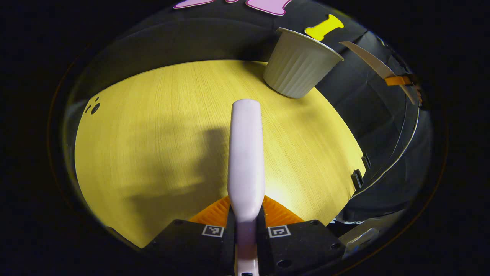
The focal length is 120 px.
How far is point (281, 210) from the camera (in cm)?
9.4
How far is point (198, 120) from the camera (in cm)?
21.3
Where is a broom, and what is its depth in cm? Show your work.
Position in the image: (246, 153)
Edges: (227, 187), (265, 187)
Span in pixels = 265 - 227 = 38 px
True span ≈ 3.3 cm
Distance = focal length · true span / span in pixels = 120 · 3.3 / 38 = 10.4 cm
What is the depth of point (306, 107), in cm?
31.5
